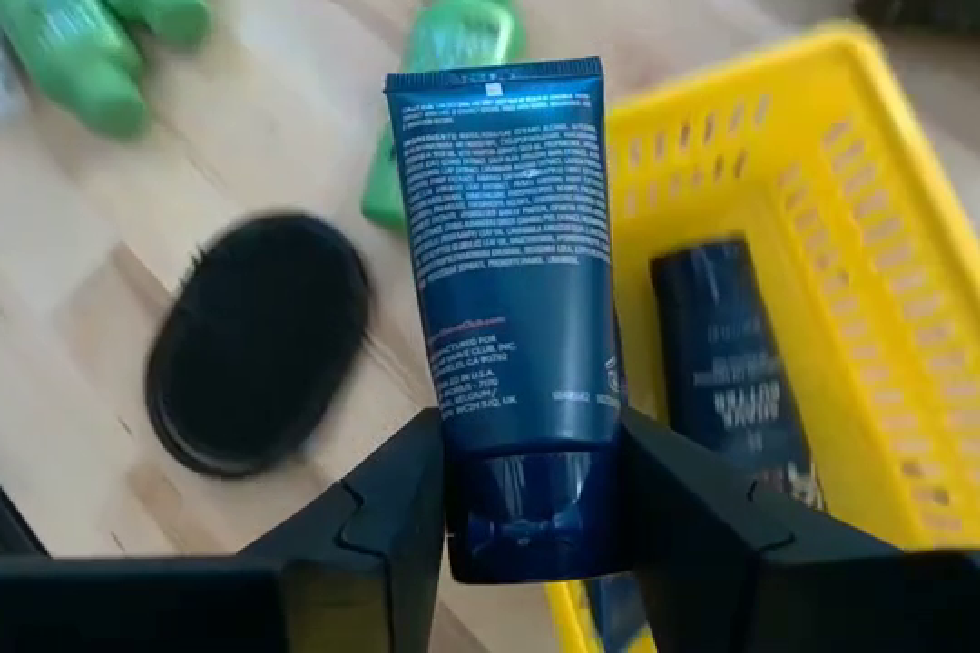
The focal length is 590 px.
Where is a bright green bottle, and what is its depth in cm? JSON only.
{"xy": [470, 29], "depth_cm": 18.9}
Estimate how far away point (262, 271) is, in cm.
21.0
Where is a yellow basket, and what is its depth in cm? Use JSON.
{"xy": [772, 151], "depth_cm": 17.1}
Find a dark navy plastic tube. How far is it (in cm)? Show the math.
Location: (494, 126)
Opposite edges: (492, 68), (534, 580)
Size in pixels = √((534 − 492)² + (580 − 68)²) = 514 px
True size ≈ 8.0 cm
Distance = focal length × true size / size in pixels = 590 × 8.0 / 514 = 9.2 cm
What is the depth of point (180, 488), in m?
0.206
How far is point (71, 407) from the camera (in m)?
0.216
